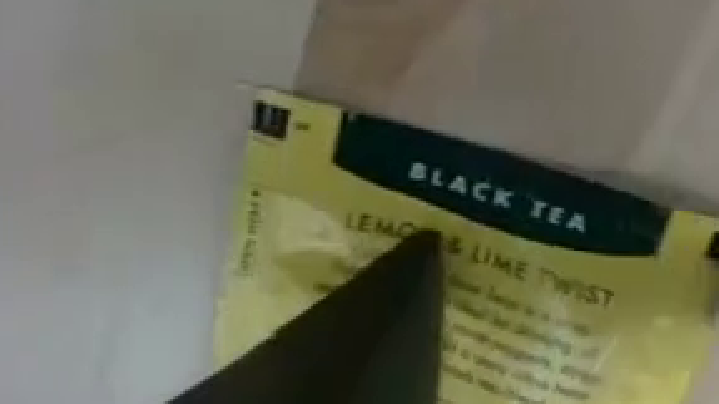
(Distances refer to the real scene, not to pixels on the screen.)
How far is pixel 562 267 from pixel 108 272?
0.061 metres

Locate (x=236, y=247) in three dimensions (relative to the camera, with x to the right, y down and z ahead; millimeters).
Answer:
(-15, 5, 107)

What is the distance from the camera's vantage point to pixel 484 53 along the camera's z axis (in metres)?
0.091

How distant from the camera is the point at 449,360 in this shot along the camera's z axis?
0.104 m

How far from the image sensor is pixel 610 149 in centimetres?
9.3

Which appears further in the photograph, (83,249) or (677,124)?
(83,249)

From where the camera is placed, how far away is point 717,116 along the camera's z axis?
0.088m

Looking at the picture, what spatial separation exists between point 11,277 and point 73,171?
2.0 centimetres

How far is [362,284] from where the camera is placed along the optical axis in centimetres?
8.8

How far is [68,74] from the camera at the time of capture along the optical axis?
105 mm

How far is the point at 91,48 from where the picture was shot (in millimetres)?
103

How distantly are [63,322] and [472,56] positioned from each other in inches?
2.74

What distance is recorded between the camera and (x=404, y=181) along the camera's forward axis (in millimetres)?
97

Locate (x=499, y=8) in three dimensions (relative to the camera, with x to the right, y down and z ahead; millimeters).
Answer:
(16, -22, 89)

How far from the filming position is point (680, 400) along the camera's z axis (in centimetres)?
10.2

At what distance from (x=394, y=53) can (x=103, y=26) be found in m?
0.034

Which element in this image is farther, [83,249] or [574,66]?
[83,249]

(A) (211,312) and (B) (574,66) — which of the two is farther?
(A) (211,312)

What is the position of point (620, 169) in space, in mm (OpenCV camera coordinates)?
(31, -4, 94)

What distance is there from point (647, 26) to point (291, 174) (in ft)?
0.148
